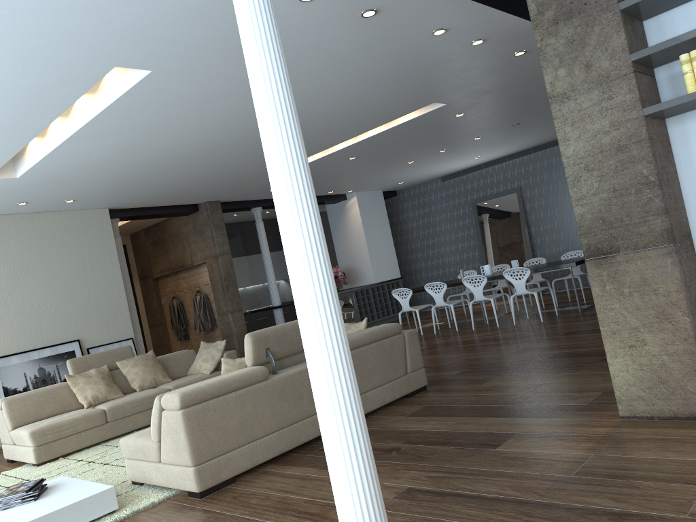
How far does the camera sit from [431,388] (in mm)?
5738

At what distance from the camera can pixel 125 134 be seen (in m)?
5.80

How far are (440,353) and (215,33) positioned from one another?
16.3 feet

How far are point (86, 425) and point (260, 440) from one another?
294 cm

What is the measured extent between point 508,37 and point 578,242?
291 inches

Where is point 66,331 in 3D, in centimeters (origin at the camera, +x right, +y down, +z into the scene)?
(-394, 99, 844)

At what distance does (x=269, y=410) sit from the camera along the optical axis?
4.36m

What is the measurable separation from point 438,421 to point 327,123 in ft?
12.6

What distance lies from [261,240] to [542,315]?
545cm

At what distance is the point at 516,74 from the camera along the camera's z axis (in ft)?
21.8

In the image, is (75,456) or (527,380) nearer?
(527,380)

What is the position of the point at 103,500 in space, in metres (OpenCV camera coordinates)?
(-1.58, 1.55, 3.89)

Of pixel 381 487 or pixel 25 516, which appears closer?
pixel 381 487

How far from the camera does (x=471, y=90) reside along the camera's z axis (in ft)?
22.6

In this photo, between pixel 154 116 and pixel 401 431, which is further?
pixel 154 116

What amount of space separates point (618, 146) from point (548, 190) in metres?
9.08

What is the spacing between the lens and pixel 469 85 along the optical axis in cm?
668

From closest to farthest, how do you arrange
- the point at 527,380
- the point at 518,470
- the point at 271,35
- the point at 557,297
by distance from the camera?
the point at 271,35
the point at 518,470
the point at 527,380
the point at 557,297

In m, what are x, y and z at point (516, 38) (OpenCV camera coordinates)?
(1.52, -2.02, 5.46)

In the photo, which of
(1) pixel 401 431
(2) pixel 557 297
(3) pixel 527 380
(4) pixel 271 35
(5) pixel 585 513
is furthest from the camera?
(2) pixel 557 297

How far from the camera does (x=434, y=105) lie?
742 cm

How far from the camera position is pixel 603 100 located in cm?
352

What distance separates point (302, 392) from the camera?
4.61 metres
